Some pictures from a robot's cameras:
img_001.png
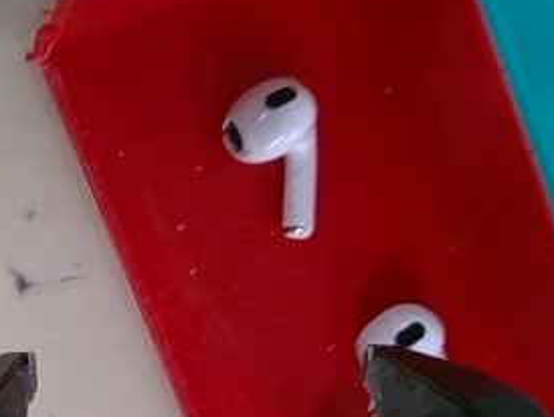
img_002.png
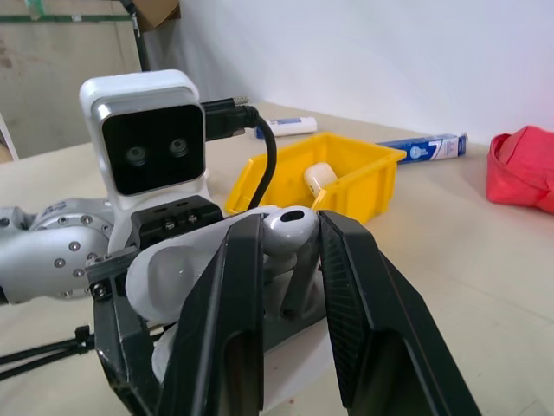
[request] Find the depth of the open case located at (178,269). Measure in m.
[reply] 0.099 metres
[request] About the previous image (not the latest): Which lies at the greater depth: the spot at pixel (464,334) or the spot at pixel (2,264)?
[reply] the spot at pixel (464,334)
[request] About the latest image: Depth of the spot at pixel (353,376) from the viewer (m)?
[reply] 0.063 metres
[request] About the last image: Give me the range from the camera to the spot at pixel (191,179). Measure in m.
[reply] 0.164 metres
